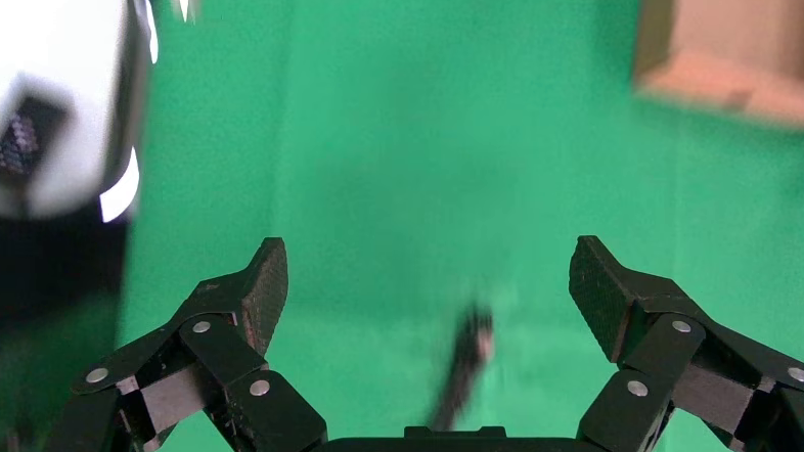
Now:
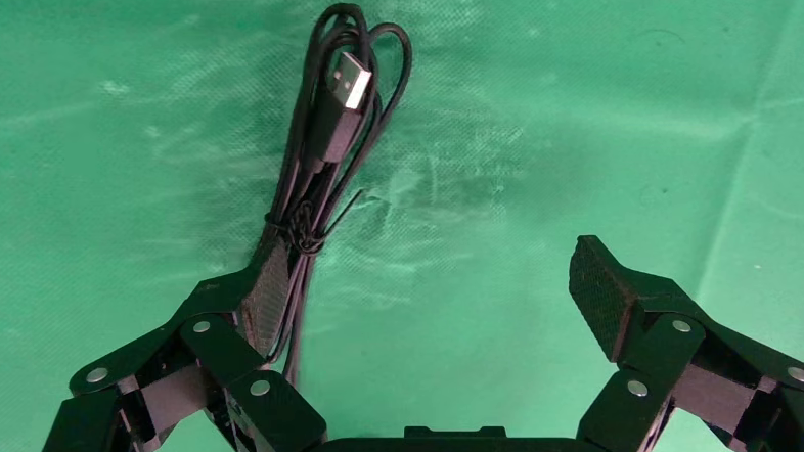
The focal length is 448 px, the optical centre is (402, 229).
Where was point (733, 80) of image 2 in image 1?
hidden
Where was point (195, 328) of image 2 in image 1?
on the gripper
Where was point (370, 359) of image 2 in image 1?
out of view
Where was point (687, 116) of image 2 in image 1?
hidden
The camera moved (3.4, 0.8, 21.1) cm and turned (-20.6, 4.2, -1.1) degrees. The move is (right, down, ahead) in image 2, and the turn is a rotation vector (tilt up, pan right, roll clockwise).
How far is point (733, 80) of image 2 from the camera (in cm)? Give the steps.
Same point in image 1: hidden, so can't triangulate
Depth ≈ 19.9 cm
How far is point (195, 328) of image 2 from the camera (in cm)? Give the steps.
Same point in image 1: it moves with the camera, so can't triangulate
Depth ≈ 10.0 cm
